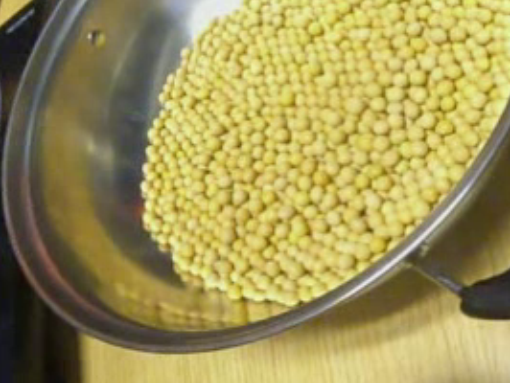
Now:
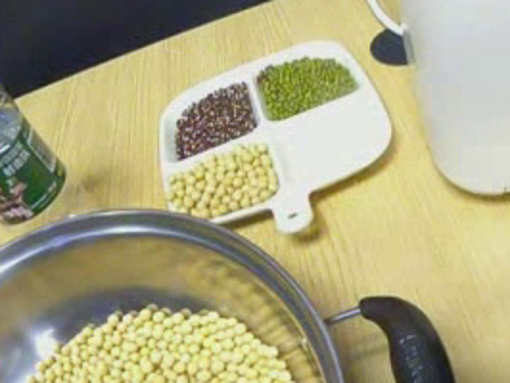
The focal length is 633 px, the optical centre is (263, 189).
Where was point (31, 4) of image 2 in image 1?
out of view
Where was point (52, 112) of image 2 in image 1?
out of view
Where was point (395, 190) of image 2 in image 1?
out of view
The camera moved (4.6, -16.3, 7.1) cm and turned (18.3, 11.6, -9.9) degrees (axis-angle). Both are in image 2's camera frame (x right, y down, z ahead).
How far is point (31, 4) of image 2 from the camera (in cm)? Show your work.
Match in image 1: out of view, so can't triangulate
Depth by eye: about 62.7 cm
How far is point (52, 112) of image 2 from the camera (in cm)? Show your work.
Match in image 1: out of view, so can't triangulate
Depth by eye: about 56.8 cm
